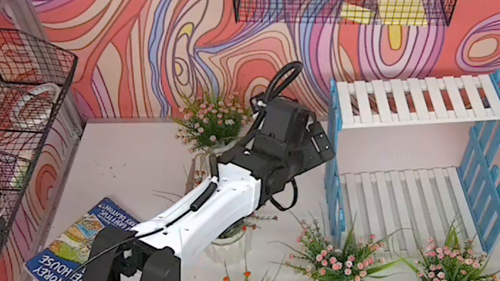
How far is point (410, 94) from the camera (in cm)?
89.0
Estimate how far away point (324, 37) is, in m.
1.110
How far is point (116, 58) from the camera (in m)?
1.132
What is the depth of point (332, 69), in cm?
116.9
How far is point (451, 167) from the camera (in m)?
1.125
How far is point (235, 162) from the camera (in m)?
0.674
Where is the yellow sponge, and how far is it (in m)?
(390, 13), 0.850 m
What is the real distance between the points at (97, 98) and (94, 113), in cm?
5.4
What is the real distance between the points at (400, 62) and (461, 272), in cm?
53.3
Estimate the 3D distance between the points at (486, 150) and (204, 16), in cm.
61.7
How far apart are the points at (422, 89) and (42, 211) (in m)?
0.820
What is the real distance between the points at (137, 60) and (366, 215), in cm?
59.7
